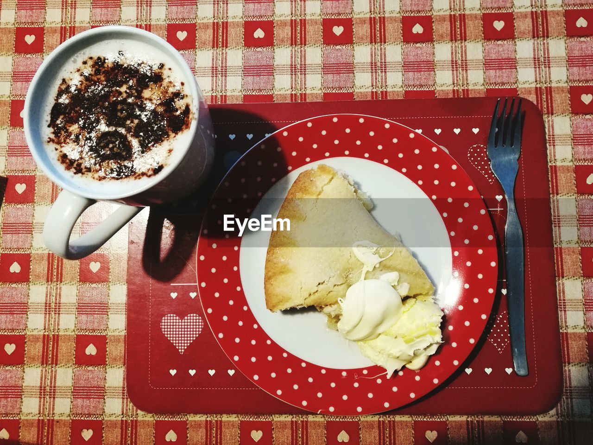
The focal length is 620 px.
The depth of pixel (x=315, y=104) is 0.43 metres.
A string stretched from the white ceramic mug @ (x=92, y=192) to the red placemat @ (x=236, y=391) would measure 0.17 metres.
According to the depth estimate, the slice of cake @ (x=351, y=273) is 0.39 metres from the camera.
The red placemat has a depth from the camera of 0.42 metres.
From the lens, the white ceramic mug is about 0.34 metres away.
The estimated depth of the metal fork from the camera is 0.41 metres.
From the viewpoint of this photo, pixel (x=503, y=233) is 0.42 metres away.
